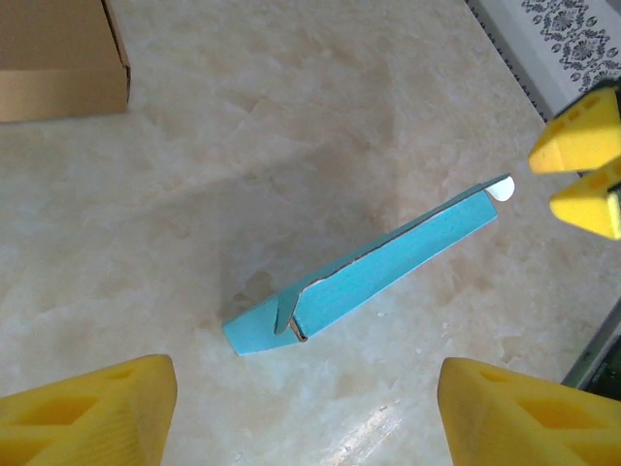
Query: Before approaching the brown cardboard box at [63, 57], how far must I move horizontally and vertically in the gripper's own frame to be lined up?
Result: Left 0.177 metres and up 0.068 metres
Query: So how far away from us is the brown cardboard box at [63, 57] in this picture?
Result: About 0.274 metres
